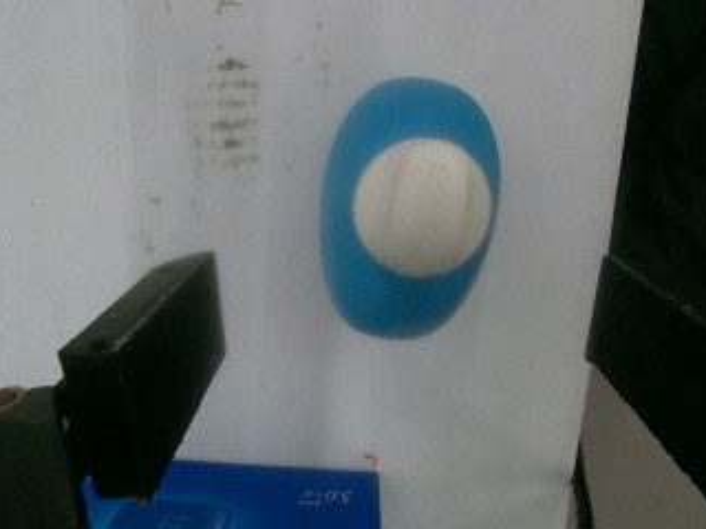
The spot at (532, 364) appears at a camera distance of 321 millimeters.
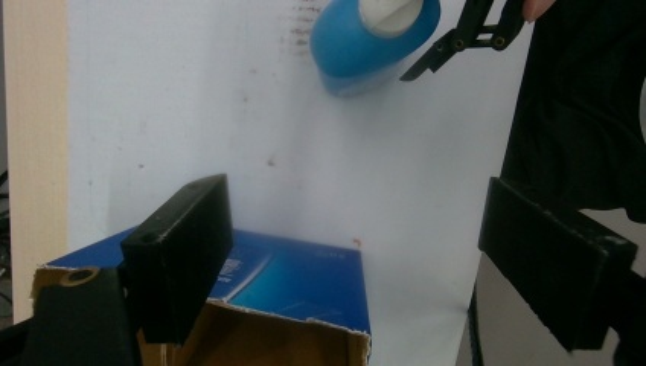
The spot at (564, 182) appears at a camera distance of 453 millimeters.
